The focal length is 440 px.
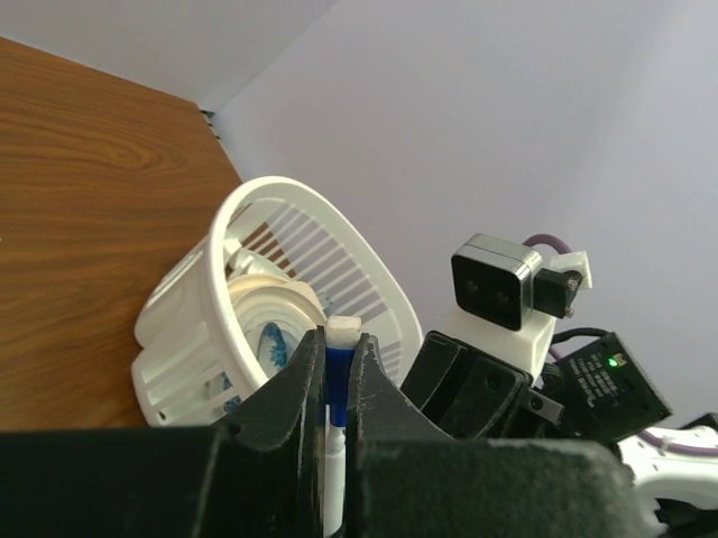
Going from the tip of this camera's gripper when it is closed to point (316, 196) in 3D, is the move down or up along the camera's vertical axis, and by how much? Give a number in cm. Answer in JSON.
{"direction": "up", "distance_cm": 13.1}

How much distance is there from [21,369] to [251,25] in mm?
620

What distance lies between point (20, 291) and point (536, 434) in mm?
418

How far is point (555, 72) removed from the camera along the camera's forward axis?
674 mm

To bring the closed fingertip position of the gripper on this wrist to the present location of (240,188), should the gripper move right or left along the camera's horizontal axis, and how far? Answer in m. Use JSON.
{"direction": "left", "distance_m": 0.120}

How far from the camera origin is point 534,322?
0.750ft

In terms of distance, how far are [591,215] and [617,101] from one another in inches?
6.79

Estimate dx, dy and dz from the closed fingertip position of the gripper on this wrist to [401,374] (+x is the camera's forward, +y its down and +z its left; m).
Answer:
(0.458, 0.117, -0.056)

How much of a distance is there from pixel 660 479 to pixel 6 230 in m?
0.501

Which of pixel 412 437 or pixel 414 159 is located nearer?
pixel 412 437

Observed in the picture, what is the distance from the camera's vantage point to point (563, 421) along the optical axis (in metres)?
0.262

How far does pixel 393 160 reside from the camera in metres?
0.779

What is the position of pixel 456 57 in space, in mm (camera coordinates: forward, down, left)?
(723, -358, -149)

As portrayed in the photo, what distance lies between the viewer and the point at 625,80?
64.2cm

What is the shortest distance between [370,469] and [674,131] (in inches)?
30.32

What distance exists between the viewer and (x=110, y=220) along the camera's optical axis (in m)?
0.497

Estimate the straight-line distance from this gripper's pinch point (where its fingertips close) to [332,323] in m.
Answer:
0.010

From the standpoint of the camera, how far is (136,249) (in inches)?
19.90

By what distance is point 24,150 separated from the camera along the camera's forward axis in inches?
17.72

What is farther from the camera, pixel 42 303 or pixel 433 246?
pixel 433 246

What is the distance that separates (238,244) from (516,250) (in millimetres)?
447

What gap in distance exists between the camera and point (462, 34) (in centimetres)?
71.5

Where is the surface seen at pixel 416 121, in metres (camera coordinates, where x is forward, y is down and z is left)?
(0.757, -0.262, -0.088)

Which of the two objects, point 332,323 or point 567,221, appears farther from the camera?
point 567,221

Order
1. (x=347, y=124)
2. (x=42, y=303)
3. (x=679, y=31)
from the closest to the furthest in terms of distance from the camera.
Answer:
(x=42, y=303) < (x=679, y=31) < (x=347, y=124)

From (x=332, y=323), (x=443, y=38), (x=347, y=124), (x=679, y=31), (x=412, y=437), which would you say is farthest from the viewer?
(x=347, y=124)

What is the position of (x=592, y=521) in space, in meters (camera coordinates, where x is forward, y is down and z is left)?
(0.029, 0.017, -0.015)
